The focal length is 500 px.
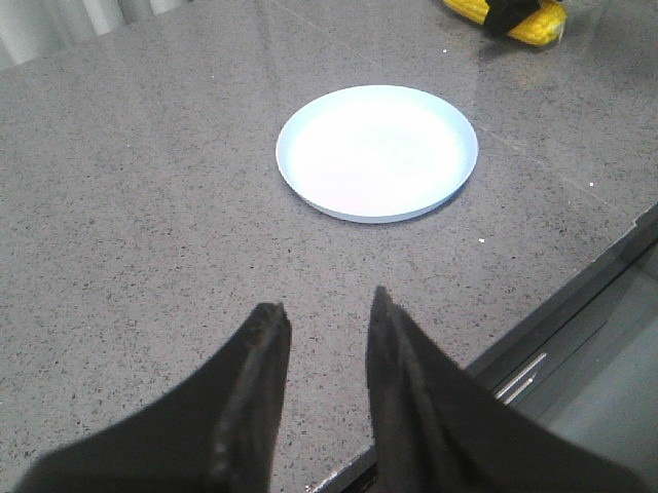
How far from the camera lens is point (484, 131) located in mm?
493

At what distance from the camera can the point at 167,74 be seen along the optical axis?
0.602 meters

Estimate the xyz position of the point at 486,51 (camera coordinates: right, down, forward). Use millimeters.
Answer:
(181, -199, 586)

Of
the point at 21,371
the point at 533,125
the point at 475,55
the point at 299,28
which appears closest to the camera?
the point at 21,371

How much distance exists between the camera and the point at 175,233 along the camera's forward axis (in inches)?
16.96

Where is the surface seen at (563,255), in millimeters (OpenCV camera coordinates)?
(179, 24, 389)

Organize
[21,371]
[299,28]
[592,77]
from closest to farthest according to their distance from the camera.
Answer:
[21,371] < [592,77] < [299,28]

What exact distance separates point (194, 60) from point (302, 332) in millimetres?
408

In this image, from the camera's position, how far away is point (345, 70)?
58.3 cm

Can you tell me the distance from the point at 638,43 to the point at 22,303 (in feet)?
2.196

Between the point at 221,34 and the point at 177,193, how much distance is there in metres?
0.293

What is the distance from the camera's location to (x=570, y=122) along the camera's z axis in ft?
1.612

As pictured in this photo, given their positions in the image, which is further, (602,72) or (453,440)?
(602,72)

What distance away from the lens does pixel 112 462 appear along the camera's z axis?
5.9cm

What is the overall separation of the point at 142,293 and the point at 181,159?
0.511 feet

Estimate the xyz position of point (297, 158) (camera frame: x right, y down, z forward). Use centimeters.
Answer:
(-3.0, -6.1, 47.4)

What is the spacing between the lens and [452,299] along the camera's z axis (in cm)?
37.0

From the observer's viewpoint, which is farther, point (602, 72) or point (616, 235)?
point (602, 72)

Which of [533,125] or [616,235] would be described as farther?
[533,125]

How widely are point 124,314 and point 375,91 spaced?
31.9 centimetres

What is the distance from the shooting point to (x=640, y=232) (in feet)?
1.384

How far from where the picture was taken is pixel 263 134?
0.514 meters
